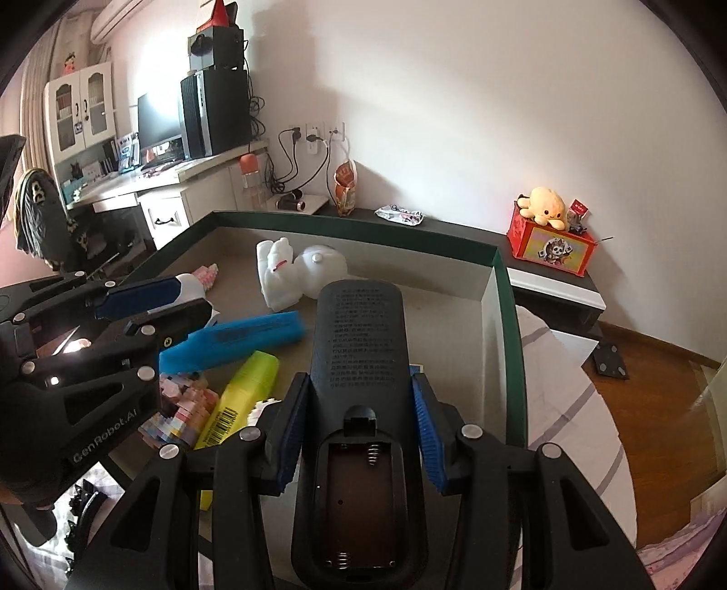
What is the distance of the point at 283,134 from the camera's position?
3.382 feet

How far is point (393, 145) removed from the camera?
37.94 inches

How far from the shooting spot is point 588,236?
2.562ft

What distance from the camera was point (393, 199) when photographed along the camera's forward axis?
1.120 metres

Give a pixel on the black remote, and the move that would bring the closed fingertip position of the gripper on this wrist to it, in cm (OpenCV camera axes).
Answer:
(360, 362), offset (0.0, -1.6, -1.7)

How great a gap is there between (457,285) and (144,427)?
250 millimetres

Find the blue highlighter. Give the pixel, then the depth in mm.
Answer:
[232, 343], 159 mm

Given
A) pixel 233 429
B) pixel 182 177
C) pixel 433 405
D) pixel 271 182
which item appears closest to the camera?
pixel 433 405

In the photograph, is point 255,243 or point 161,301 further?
point 255,243

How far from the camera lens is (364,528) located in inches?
2.49

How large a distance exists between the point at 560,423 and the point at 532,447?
3.2 centimetres

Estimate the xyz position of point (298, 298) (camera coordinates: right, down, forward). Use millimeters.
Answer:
(-45, -9, 209)

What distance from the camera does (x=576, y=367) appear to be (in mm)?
172

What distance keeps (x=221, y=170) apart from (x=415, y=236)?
97.6cm

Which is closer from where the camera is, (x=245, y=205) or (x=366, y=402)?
(x=366, y=402)

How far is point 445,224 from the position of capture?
1.070 metres

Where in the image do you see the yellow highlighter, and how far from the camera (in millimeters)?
(241,394), 144 millimeters

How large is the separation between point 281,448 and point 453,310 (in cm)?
18.5

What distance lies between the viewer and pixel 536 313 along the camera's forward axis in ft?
2.769

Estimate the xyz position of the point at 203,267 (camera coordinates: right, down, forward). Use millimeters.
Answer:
(-147, -41, 237)
